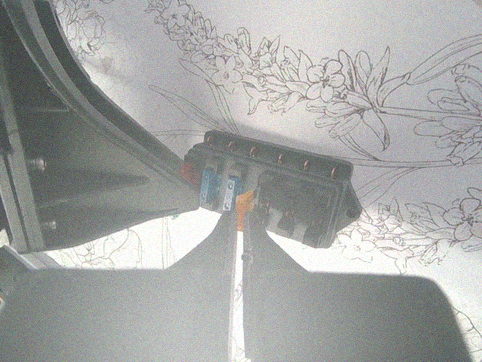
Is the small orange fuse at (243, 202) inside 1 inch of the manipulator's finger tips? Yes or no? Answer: Yes.
